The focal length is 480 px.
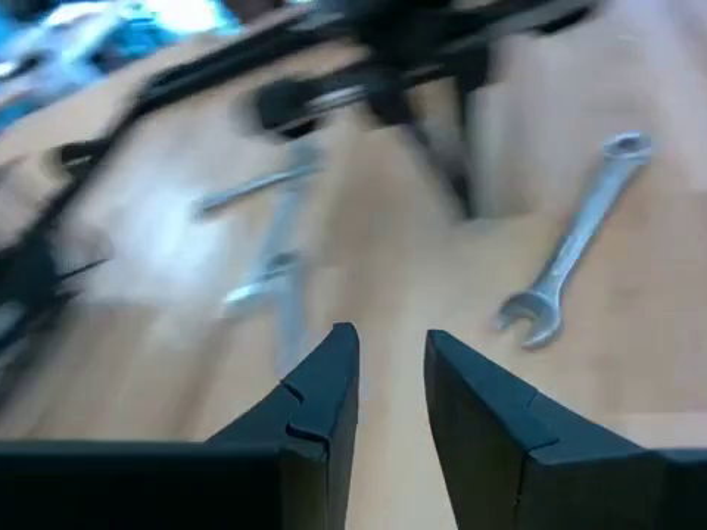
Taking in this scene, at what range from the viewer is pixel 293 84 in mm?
231

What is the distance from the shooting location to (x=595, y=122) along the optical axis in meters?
0.270

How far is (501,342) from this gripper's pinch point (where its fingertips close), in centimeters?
11.4

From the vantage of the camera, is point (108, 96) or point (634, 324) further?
point (108, 96)

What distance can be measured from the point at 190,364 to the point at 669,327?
0.809 feet

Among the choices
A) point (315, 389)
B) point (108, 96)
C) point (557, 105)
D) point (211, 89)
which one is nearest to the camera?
point (315, 389)

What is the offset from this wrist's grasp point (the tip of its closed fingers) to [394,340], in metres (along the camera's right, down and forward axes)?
(0.011, 0.017, 0.124)

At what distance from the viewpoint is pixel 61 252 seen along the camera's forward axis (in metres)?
0.384

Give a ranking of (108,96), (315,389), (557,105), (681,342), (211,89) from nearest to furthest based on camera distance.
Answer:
(315,389), (681,342), (557,105), (211,89), (108,96)

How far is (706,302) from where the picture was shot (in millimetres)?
181

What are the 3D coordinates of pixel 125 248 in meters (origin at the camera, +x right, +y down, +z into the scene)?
(-0.207, -0.015, 0.430)

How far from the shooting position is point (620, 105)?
0.271 m

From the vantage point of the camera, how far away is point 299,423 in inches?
2.49

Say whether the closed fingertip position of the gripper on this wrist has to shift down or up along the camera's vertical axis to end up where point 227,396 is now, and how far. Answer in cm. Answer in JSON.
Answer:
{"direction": "down", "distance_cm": 5.1}

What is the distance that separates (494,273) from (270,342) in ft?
0.420

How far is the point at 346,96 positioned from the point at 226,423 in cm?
17.8

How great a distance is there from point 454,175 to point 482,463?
18.6 cm

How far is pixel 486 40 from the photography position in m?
0.218

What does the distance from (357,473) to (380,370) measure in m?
0.048

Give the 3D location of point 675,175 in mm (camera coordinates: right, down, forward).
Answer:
(151, -42, 224)

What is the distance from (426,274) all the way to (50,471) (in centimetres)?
22.7

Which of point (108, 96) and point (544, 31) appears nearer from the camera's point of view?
point (544, 31)

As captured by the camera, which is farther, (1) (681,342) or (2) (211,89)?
(2) (211,89)

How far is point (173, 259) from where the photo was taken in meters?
0.379

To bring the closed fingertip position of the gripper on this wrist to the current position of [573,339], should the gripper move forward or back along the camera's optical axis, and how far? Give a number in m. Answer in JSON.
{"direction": "forward", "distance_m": 0.085}

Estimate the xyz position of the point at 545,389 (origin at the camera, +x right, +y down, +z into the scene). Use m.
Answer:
(0.075, 0.049, 0.186)

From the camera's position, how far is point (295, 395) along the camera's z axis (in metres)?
0.071
